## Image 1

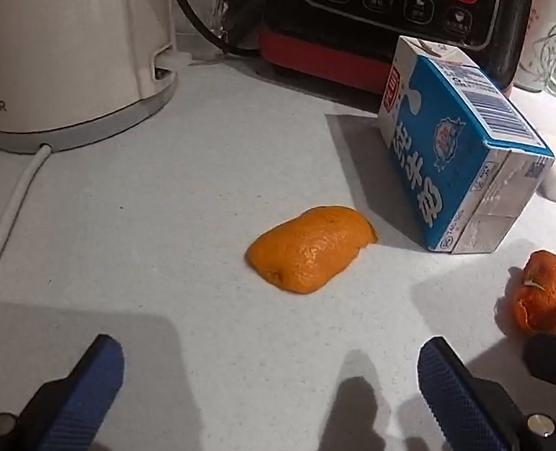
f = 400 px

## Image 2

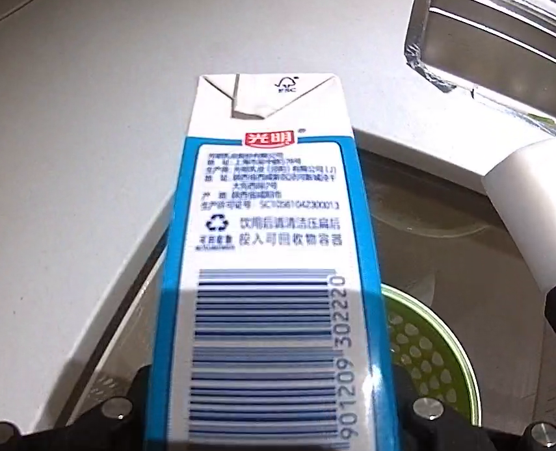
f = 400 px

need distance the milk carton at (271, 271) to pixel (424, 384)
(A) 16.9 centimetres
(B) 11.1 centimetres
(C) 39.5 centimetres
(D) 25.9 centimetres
C
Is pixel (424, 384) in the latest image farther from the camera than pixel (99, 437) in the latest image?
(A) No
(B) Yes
B
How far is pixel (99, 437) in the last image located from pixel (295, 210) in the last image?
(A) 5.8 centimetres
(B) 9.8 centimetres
A
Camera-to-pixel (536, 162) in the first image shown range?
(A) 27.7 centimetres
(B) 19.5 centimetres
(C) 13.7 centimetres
C
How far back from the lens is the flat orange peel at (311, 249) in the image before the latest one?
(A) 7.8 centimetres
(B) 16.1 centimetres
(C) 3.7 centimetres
B
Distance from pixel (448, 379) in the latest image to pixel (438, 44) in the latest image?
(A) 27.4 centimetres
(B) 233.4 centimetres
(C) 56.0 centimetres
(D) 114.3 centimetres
C
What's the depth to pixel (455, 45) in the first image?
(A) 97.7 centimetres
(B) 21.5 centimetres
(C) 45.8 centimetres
B
